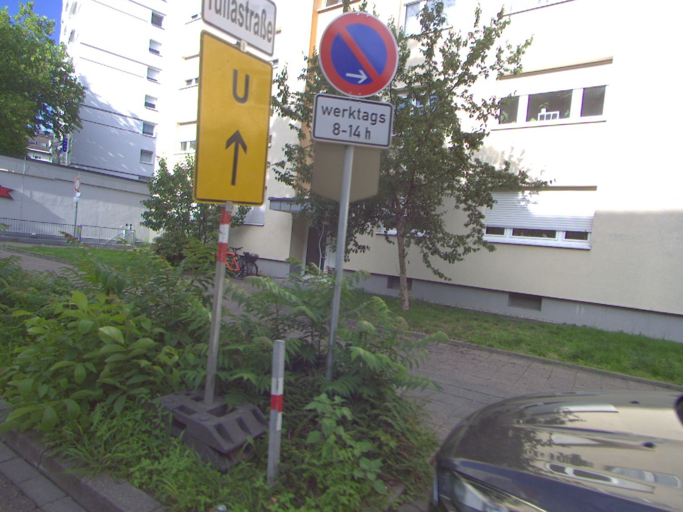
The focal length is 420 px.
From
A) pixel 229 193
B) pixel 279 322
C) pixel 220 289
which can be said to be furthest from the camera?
pixel 220 289

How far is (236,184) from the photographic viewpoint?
255 cm

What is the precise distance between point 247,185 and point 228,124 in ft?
1.17

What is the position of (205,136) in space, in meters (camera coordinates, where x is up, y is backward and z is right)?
(0.64, -2.34, -0.75)

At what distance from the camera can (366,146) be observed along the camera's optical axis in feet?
10.3

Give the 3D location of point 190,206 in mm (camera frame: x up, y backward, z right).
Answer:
(1688, -14944, -5349)

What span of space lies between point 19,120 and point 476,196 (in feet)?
110

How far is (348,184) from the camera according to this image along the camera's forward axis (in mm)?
3076

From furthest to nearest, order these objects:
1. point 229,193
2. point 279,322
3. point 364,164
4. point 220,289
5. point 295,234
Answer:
point 295,234 > point 220,289 > point 279,322 > point 364,164 > point 229,193

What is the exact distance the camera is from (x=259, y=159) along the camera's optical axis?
266 centimetres

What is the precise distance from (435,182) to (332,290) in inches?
183

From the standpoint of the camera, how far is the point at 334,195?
335 centimetres

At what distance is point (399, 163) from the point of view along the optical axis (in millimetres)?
3374

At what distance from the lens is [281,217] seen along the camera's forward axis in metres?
14.8

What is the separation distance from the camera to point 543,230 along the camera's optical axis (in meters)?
10.5

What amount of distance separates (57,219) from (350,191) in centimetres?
2816

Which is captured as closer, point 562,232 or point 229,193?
point 229,193

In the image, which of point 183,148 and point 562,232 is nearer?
point 562,232

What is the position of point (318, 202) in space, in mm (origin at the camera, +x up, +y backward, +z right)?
(412, -3378, -184)

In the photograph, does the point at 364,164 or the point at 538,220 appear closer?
the point at 364,164

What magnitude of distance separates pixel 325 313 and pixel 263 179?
5925mm

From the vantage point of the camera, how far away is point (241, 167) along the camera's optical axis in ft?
8.42

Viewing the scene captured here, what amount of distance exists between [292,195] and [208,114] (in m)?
12.4
